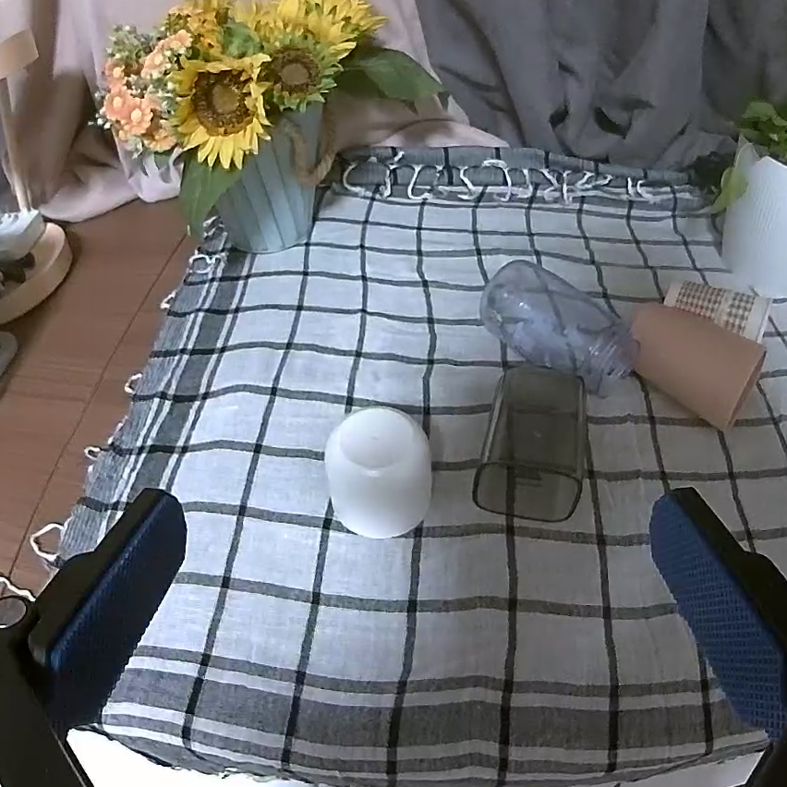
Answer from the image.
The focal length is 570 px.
1. To make the smoky square cup at (534, 443) bump the sunflower vase by a sideways shove, should the shove go rightward or leftward, as the camera sees it?
Leftward.
2. If a loop walks image rows from top to bottom, which of the white potted plant or the white cup at (379, 471) does it hit last?
The white cup.
3. Laying a cloth over one half of the frame, right or left, which half leaves the pink cup at (696, 360) covered?
Right.
4. Suppose the sunflower vase gets packed so it sits right over the patterned paper cup at (716, 306). In the photo, does the sunflower vase move right or left?
Right.
5. If this image were rotated a full 360 degrees, on which side of the white cup at (379, 471) would the patterned paper cup at (716, 306) be, left or right?
Right.
